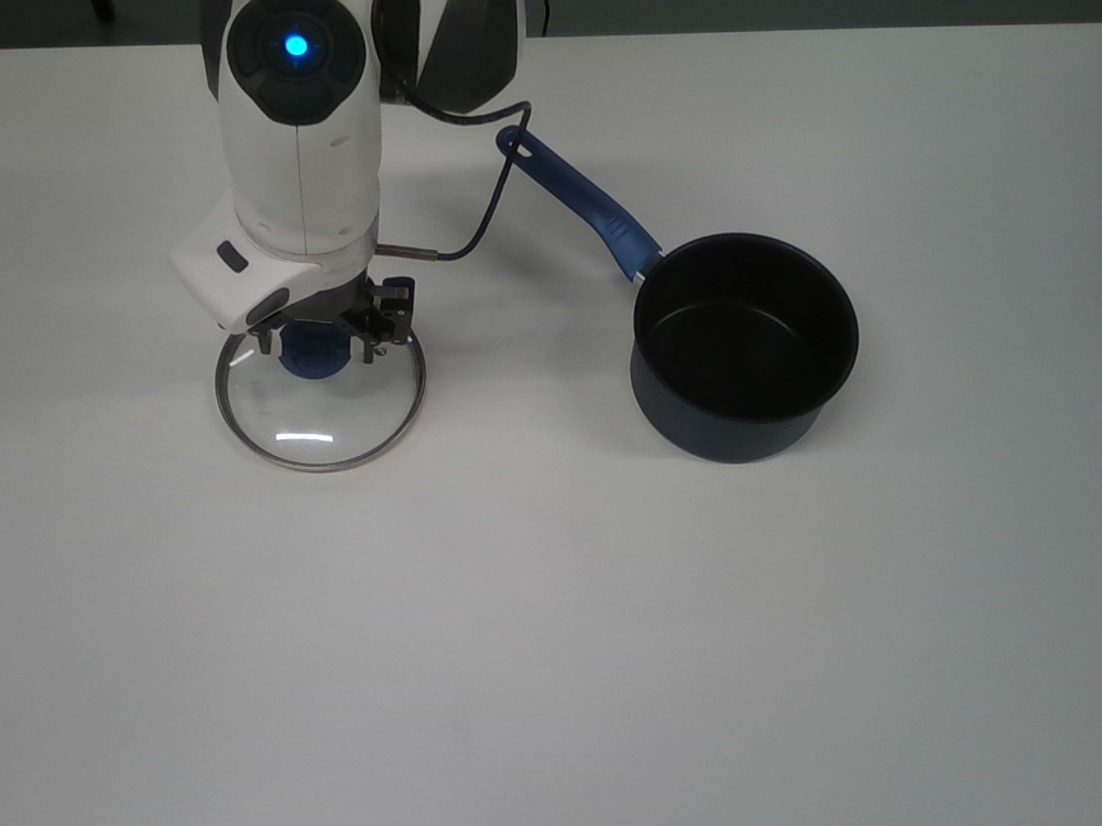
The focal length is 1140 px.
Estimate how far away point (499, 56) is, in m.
0.65
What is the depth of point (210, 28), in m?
0.62
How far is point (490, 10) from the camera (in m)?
0.63
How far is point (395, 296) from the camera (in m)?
0.81
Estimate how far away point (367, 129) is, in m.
0.60
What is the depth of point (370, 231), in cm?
69.7
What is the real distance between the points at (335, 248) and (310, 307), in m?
0.08
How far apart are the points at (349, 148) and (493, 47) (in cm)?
11.7
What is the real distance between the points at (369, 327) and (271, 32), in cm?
29.9
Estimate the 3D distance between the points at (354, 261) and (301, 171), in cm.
11.5
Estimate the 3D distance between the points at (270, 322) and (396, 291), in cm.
9.6
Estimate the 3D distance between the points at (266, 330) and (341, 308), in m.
0.11
